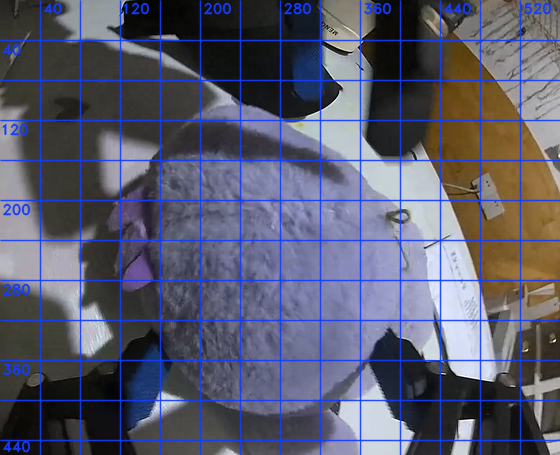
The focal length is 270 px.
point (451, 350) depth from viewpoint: 0.27 metres
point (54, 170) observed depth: 0.12 metres
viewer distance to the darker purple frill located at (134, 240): 0.08 metres
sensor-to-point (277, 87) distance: 0.24 metres
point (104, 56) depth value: 0.17 metres
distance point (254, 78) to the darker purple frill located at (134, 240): 0.20 metres
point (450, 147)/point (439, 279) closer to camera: point (439, 279)
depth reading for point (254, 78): 0.23 metres
